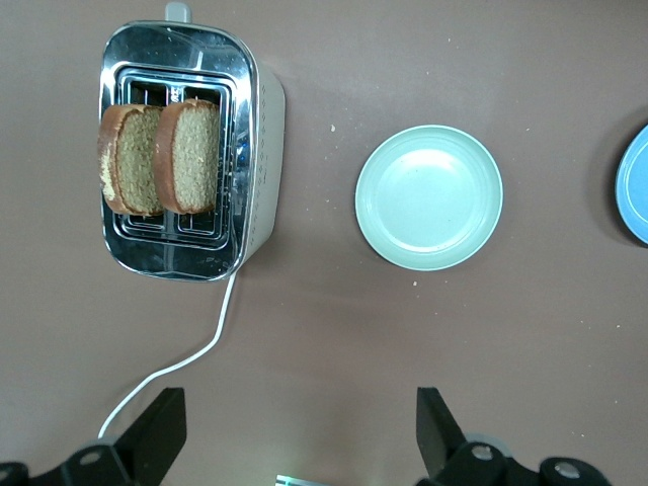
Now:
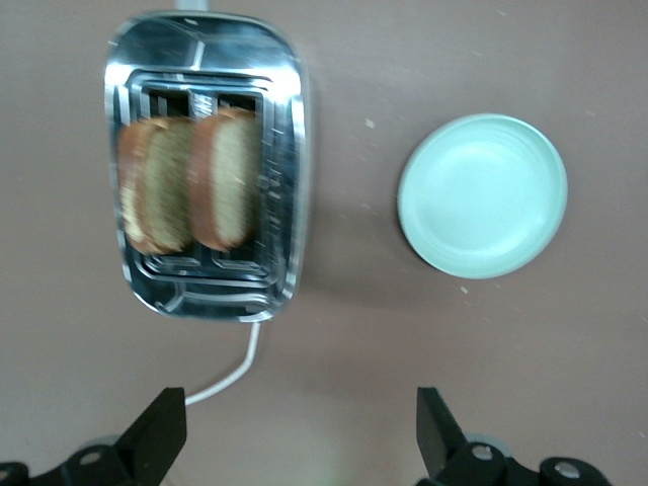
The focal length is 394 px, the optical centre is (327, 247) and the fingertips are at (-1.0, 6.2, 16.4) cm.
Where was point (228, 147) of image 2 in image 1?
[191, 130]
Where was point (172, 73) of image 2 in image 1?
[152, 69]
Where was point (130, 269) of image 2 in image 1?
[106, 230]
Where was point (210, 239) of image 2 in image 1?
[171, 203]
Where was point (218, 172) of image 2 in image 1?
[181, 149]
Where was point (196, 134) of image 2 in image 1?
[165, 116]
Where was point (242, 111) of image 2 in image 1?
[206, 103]
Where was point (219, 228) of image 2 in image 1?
[179, 195]
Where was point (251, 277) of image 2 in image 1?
[205, 241]
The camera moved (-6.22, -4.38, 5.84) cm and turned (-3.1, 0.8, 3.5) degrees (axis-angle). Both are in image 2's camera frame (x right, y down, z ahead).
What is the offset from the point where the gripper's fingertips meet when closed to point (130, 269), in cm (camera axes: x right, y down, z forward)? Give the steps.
Same point in image 1: (106, 230)
Lens distortion: small
Corrected for the turn = (106, 230) rotated by (3.1, -0.8, -3.5) degrees = (97, 222)
Shift in y = 222 - 269 = -47 px
Pixels from centre = 222 - 247 = -25 px
Depth = (focal length · move down - pixels from centre · move ahead) / shift = (394 · (-4.38) - (-25) · 5.84) / (-47) = (-1725.72 - (-146)) / (-47) = -1579.72 / (-47) = 33.6 cm
Right of the camera ≈ -17.0 cm
Down from the camera ≈ 2.0 cm
From the fingertips = (right, down, depth) - fingertips = (-17.0, 2.0, 33.6) - (-1.0, 6.2, 16.4) = (-16.0, -4.2, 17.2) cm
Would the fingertips close on that exact spot? no
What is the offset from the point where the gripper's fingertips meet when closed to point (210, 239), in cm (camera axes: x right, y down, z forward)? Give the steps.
Same point in image 1: (171, 203)
Lens distortion: small
Corrected for the turn = (171, 203) rotated by (3.1, -0.8, -3.5) degrees = (160, 191)
Shift in x = 160 - 210 = -50 px
Pixels from centre = 160 - 327 = -167 px
Depth = (focal length · move right - pixels from centre · move ahead) / shift = (394 · (-6.22) - (-167) · 5.84) / (-50) = (-2450.68 - (-975.28)) / (-50) = -1475.4 / (-50) = 29.5 cm
Right of the camera = (x - centre x) · depth / focal length = (210 - 327) · 29.5 / 394 = -8.8 cm
Down from the camera = (y - centre y) · depth / focal length = (239 - 247) · 29.5 / 394 = -0.6 cm
From the fingertips = (right, down, depth) - fingertips = (-8.8, -0.6, 29.5) - (-1.0, 6.2, 16.4) = (-7.8, -6.8, 13.1) cm
Would the fingertips close on that exact spot? no
